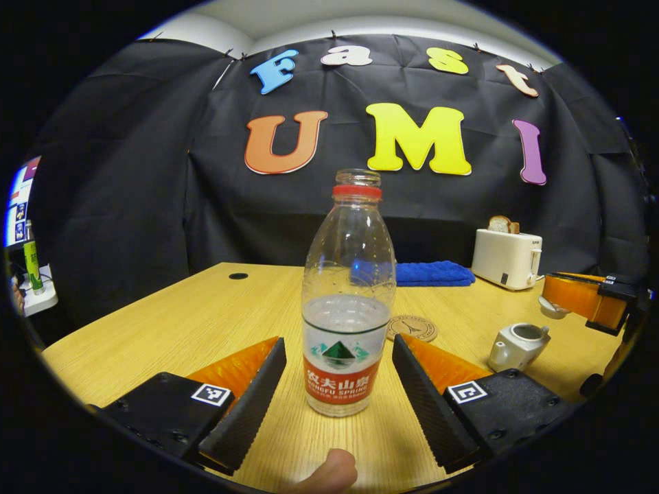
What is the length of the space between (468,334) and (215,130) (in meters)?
0.98

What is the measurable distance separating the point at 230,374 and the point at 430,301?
1.267 ft

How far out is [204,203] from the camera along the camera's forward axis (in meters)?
0.67

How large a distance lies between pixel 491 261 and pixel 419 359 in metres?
0.52

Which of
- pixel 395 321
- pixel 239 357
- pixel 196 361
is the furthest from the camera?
pixel 395 321

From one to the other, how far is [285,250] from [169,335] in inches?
18.37

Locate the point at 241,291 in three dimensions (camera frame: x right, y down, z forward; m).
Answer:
(-0.183, 0.104, 0.414)

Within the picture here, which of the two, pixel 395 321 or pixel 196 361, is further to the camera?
pixel 395 321

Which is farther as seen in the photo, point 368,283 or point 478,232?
point 478,232

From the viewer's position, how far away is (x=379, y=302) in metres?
0.11

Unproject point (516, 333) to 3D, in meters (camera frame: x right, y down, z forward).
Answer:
(0.186, 0.099, 0.140)

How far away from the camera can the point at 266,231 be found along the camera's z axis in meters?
0.66

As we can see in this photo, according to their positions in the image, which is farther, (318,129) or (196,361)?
(318,129)

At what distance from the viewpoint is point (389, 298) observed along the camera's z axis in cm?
11.6

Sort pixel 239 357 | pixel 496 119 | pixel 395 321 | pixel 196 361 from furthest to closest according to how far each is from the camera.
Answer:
pixel 496 119, pixel 395 321, pixel 196 361, pixel 239 357

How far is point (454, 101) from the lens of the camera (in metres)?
0.51

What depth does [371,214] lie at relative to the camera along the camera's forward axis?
4.49 inches

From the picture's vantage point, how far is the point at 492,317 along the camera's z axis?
284mm

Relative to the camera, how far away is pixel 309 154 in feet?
2.02

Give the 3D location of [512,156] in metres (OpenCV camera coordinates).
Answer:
(0.626, -0.366, 0.487)

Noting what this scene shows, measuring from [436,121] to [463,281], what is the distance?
0.57m

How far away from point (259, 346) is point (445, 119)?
0.80 m

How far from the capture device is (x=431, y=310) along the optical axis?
1.121 feet
